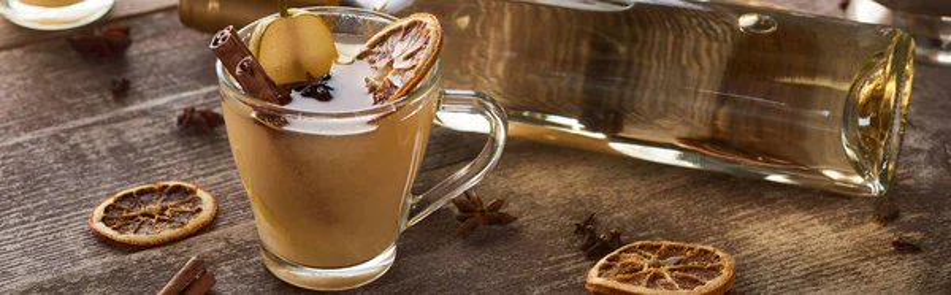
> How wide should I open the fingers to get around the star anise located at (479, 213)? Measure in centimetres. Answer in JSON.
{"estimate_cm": 2.6}
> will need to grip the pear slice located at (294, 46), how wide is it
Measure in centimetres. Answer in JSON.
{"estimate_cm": 3.4}
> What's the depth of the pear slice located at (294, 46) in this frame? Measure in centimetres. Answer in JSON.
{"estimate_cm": 80.0}
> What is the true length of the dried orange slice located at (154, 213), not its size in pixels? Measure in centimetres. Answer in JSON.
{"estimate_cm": 5.5}
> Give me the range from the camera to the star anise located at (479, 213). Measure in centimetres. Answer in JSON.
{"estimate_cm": 85.3}
